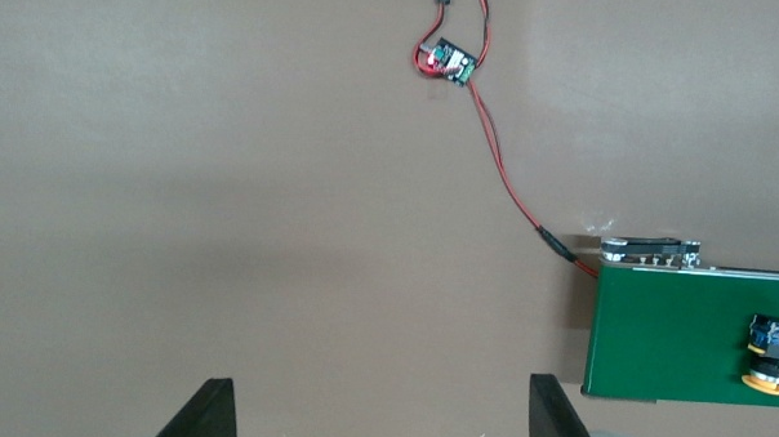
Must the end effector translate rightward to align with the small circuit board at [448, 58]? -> yes
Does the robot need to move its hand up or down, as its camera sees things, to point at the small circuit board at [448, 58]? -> up
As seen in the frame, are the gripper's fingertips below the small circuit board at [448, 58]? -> yes
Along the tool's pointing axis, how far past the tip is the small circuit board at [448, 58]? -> 40.7 cm
